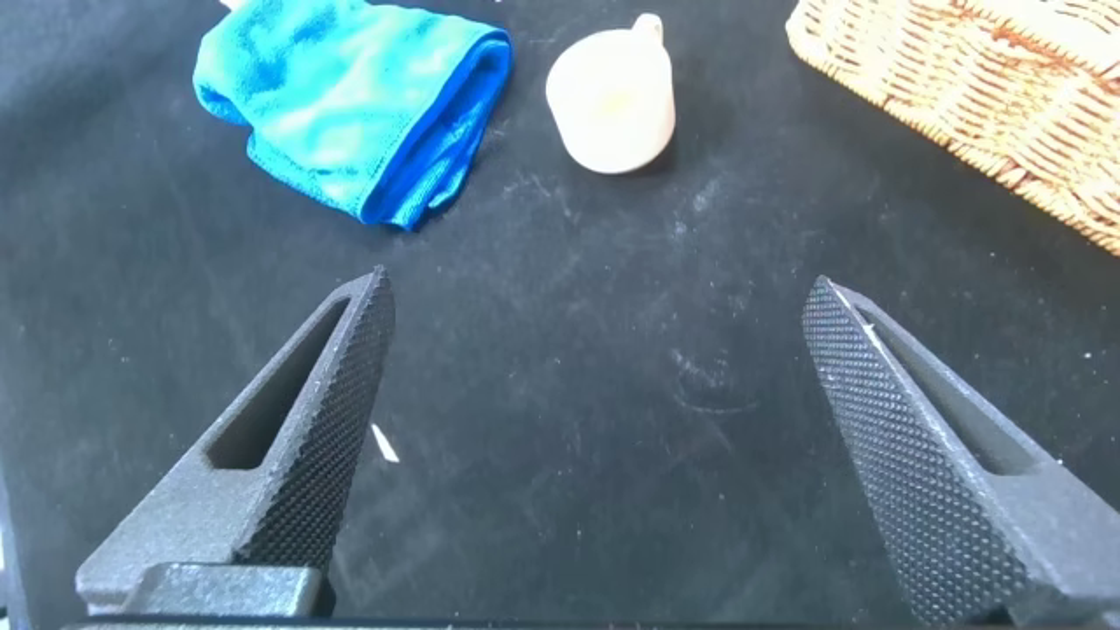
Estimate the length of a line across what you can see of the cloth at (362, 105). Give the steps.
Actual span ≈ 16.5 cm
Edge pixels: (198, 59), (481, 139)
Span in the image = √((481 - 198)² + (139 - 59)²) = 294 px
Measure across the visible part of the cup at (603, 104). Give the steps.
Actual span ≈ 5.2 cm
Edge pixels: (557, 122), (670, 80)
Span in the image = √((670 - 557)² + (122 - 80)²) = 121 px
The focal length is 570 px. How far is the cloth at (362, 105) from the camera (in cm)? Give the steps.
Depth = focal length × actual span / span in the image = 570 × 16.5 / 294 = 32.0 cm
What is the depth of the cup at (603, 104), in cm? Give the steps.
Depth = focal length × actual span / span in the image = 570 × 5.2 / 121 = 24.5 cm
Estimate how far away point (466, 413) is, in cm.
25.2
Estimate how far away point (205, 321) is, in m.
0.31
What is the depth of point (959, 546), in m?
0.08
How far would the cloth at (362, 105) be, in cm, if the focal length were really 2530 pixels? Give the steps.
Depth = focal length × actual span / span in the image = 2530 × 16.5 / 294 = 142.0 cm
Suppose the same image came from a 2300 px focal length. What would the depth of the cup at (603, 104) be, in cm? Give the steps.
Depth = focal length × actual span / span in the image = 2300 × 5.2 / 121 = 98.8 cm
